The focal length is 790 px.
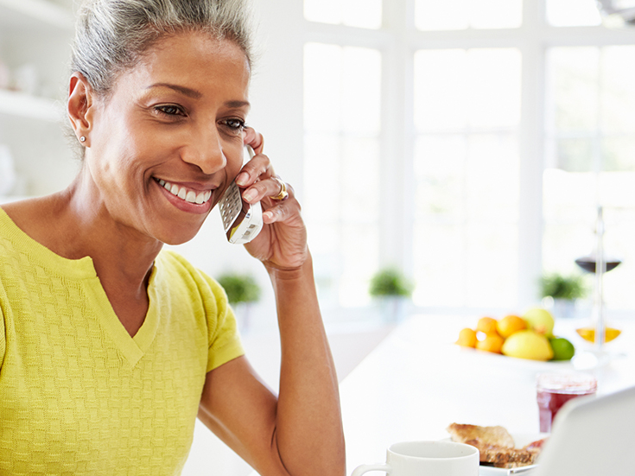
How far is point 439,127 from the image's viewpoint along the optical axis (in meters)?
4.95

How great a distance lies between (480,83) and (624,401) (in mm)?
4502

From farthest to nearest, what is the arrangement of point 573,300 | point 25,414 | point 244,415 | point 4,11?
point 573,300 → point 4,11 → point 244,415 → point 25,414

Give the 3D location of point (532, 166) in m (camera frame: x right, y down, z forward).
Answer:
(1.27, -0.43, 4.84)

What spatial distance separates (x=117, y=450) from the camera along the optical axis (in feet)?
3.60

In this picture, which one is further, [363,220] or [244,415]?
[363,220]

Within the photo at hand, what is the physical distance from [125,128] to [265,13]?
3401mm

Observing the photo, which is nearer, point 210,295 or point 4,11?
point 210,295

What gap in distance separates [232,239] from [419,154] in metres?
3.84

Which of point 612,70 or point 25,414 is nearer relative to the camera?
point 25,414

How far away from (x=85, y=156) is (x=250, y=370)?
1.53 feet

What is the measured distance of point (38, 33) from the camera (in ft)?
11.7

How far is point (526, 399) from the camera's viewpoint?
172 cm

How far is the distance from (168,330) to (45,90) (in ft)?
8.49

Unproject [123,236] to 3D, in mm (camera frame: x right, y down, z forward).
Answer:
(-296, -3, 1188)

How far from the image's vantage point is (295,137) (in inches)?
174

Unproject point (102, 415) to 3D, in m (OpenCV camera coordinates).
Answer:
(-0.30, 0.25, 1.08)

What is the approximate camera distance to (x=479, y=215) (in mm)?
4924

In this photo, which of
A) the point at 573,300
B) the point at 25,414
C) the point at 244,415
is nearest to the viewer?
the point at 25,414

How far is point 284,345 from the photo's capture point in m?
1.31

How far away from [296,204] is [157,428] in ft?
1.45

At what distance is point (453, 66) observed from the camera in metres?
4.93

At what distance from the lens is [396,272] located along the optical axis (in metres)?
4.90
